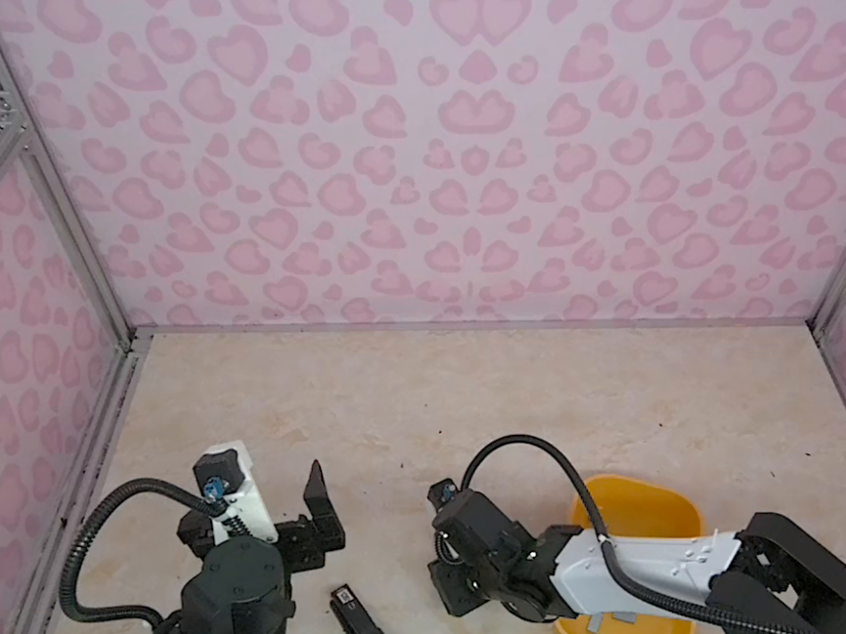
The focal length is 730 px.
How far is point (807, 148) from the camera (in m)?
1.03
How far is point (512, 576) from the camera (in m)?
0.70
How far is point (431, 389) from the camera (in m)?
1.16
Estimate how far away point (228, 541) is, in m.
0.54
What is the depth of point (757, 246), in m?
1.15
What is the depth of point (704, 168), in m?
1.05
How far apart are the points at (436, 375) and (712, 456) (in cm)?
43.4
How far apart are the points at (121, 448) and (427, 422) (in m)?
0.46
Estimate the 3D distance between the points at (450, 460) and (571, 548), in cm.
41.0
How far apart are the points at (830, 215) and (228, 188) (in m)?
0.90
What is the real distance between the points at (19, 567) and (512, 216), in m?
0.85
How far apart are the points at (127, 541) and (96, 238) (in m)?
0.47
